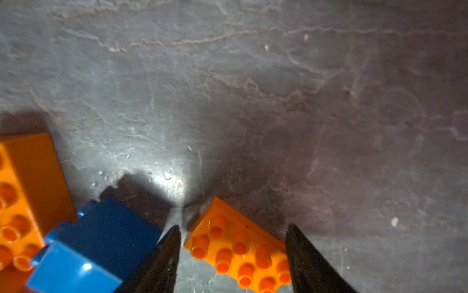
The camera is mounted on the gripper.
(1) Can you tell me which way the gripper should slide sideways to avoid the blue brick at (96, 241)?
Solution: Right
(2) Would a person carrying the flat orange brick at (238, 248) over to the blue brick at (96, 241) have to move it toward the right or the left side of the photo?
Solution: Left
